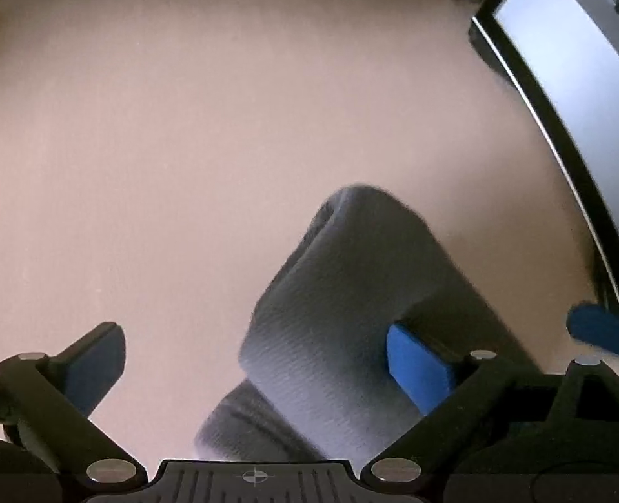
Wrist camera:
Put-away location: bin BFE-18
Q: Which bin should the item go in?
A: Bin BFE-18
Q: Please tell me whether point column 236, row 17 or point column 250, row 150 is farther from the camera.
A: Point column 236, row 17
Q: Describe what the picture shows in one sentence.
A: A gripper with blue pads is over a folded dark grey cloth on a plain beige surface, with part of a black-edged object at the upper right.
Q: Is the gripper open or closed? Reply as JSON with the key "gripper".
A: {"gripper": "open"}
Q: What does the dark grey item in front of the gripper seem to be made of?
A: It seems to be made of soft fabric.
